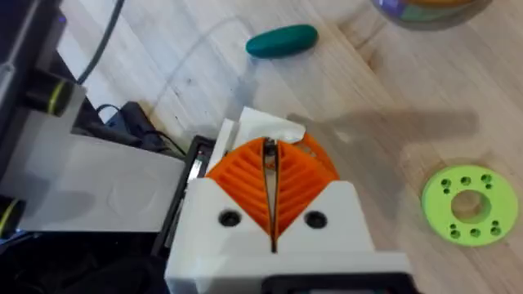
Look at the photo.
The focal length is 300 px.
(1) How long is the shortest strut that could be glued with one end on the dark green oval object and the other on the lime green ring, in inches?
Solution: About 7.9 inches
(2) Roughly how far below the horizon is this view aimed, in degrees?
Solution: About 72°
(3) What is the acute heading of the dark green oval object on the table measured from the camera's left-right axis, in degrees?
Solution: About 11°
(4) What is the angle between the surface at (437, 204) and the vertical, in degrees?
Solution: About 89°
